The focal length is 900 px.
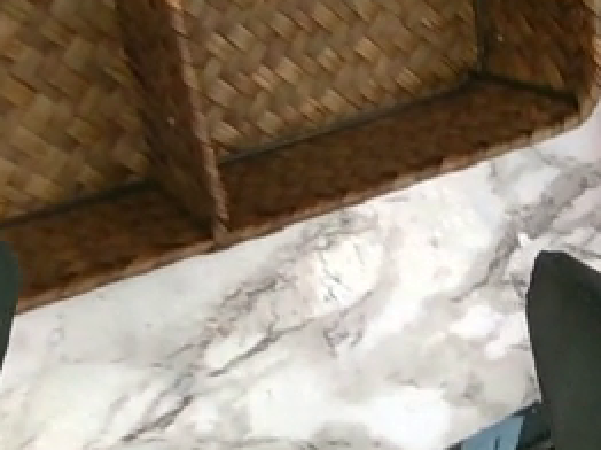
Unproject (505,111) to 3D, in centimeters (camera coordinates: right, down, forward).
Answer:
(7.9, -4.4, 34.4)

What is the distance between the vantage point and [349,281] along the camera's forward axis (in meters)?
0.38

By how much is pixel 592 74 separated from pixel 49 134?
0.647 feet

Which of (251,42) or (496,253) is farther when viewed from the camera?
(496,253)

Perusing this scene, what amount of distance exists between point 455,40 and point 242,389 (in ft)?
0.56

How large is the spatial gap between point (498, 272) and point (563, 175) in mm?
55

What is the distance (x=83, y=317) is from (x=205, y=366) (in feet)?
0.17

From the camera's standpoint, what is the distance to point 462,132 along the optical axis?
0.33m

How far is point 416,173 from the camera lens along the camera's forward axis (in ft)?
0.99

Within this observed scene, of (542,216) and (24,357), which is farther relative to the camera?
(542,216)

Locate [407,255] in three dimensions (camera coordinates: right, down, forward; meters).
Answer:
(0.046, 0.013, 0.387)

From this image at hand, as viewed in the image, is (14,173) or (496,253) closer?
(14,173)

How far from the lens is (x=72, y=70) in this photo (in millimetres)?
318

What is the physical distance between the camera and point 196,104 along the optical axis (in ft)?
0.86

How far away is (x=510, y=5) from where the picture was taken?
0.36 metres

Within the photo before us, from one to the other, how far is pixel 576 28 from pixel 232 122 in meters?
0.13

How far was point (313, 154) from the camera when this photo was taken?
0.34 metres

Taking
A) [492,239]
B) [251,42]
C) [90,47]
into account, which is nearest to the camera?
[90,47]

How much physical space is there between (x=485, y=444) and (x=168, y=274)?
0.583 ft

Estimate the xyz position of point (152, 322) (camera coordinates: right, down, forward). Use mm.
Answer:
(-57, 37, 349)

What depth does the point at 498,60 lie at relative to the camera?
14.73 inches

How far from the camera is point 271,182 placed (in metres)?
0.32

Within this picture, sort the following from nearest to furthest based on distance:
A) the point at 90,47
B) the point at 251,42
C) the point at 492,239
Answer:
the point at 90,47 < the point at 251,42 < the point at 492,239
